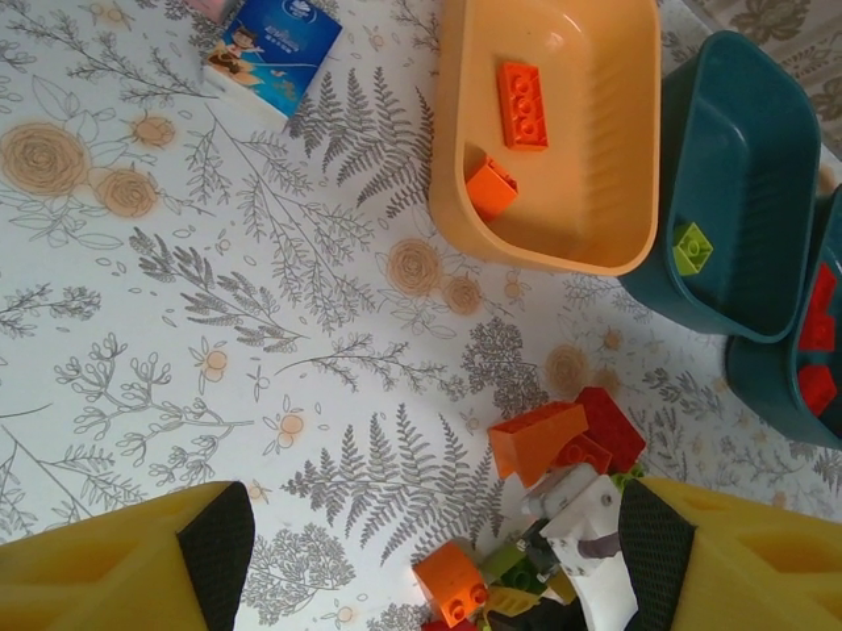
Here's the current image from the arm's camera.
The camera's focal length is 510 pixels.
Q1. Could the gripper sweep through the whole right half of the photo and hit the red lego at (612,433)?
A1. Yes.

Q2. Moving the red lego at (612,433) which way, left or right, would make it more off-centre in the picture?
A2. Right.

